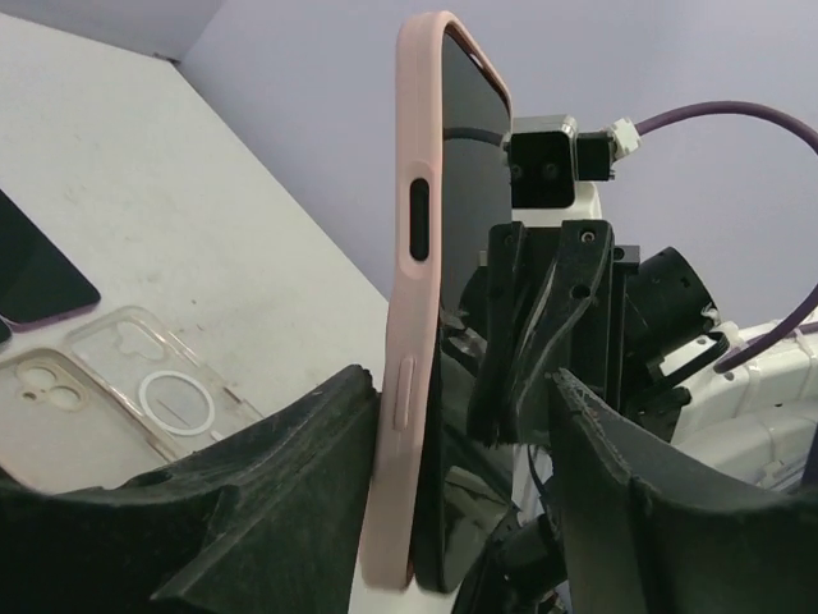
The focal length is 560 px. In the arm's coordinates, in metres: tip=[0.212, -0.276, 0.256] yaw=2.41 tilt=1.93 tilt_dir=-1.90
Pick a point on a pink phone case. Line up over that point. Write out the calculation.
Pink phone case: at (414, 294)
Going straight down, the gripper lands: below the picture
Error right in the picture ≈ -0.025 m
Error up in the picture ≈ -0.008 m (as if seen from straight overhead; perspective puts the point's pixel above the landing spot)
Picture right, in the arm's axes = (cos(yaw), sin(yaw)) = (cos(2.41), sin(2.41)) = (-0.744, 0.668)
Picture up, in the arm's axes = (-sin(yaw), cos(yaw)) = (-0.668, -0.744)
Move = error right × picture right + error up × picture up = -0.025 × (-0.744, 0.668) + (-0.008) × (-0.668, -0.744) = (0.024, -0.011) m
Target = tip + move = (0.212, -0.276) + (0.024, -0.011) = (0.236, -0.287) m
Length of the move = √(0.024² + (-0.011)²) = 0.026 m
Lined up before moving (within 0.02 m)? 0.026 ≥ 0.02, so no
